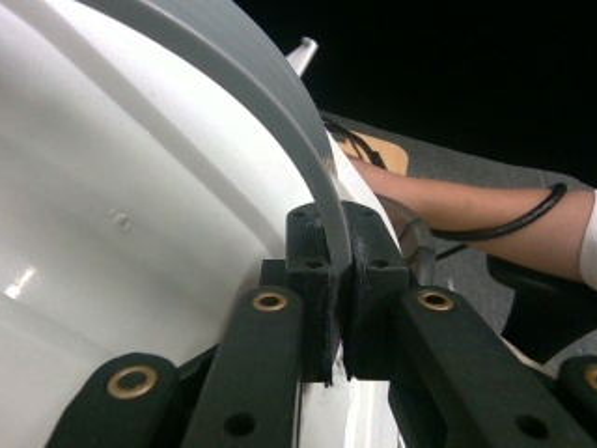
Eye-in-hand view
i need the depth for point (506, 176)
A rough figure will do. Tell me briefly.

About 154 cm.

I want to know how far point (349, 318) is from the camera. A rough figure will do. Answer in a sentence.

The depth is 9 cm.

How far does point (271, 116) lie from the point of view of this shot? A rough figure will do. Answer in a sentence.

It's roughly 7 cm from the lens.

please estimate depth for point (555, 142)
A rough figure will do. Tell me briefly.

Roughly 102 cm.

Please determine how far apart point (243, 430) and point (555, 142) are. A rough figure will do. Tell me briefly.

Estimated: 119 cm.

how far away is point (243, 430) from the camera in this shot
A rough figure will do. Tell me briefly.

Roughly 5 cm.

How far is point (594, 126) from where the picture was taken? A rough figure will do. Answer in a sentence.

It's 93 cm away.

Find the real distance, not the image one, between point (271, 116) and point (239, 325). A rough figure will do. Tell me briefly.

Just about 4 cm.

